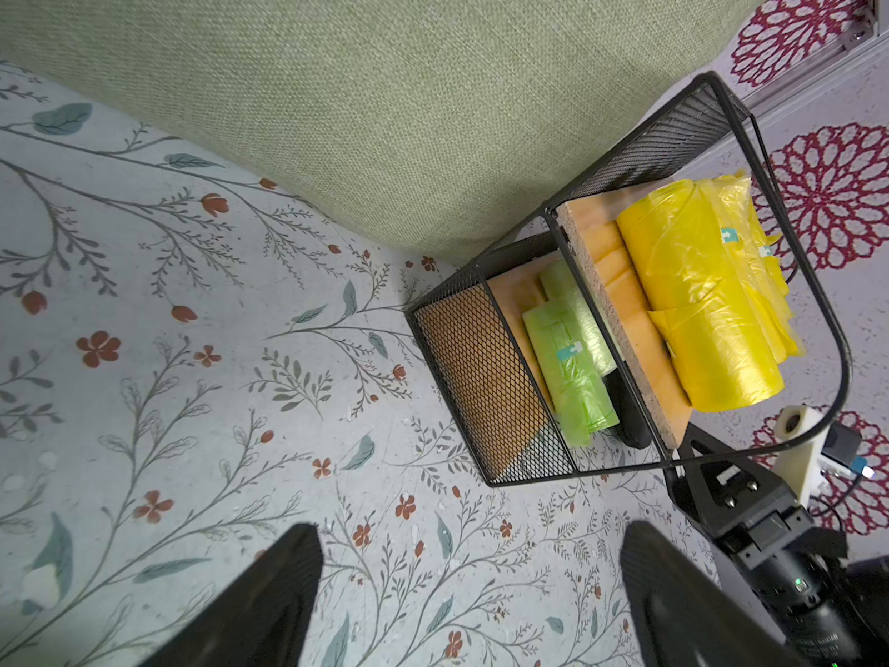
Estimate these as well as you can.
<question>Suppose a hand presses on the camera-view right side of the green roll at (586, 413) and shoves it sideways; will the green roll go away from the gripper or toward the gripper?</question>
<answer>toward the gripper</answer>
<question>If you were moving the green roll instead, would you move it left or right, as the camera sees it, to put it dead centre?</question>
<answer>left</answer>
